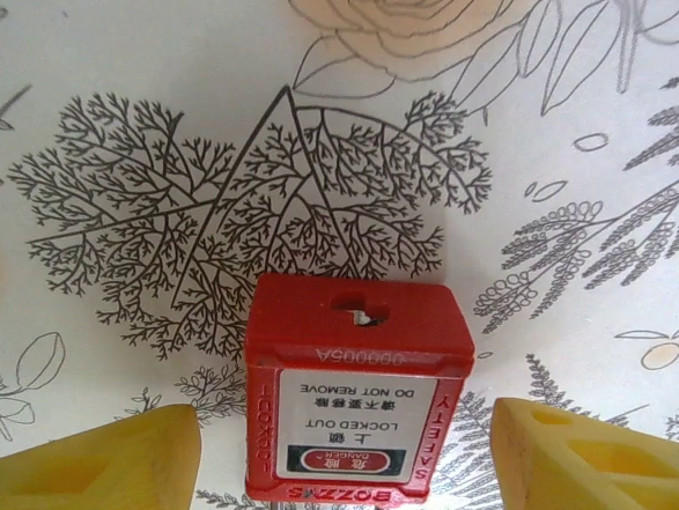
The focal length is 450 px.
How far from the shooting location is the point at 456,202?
0.08 m

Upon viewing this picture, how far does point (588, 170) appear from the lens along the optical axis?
3.15 inches

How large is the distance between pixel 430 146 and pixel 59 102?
61 mm

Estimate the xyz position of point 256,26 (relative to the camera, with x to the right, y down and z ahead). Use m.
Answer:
(-0.012, -0.034, 0.067)

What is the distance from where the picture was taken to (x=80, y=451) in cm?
7.2

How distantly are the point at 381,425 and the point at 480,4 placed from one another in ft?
0.23

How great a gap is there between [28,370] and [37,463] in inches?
1.61

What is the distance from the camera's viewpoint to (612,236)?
0.09 metres

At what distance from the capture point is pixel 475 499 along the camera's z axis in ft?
0.42

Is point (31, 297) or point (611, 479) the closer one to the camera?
point (611, 479)

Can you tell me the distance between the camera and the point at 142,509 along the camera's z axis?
0.07m

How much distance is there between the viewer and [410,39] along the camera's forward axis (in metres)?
0.07

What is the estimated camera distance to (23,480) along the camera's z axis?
6.3cm

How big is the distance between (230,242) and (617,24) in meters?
0.07

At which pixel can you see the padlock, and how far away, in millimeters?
[359, 385], 72 millimeters

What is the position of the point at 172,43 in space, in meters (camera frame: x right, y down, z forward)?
(-0.025, -0.032, 0.068)

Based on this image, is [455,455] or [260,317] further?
[455,455]

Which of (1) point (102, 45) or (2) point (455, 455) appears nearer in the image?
(1) point (102, 45)
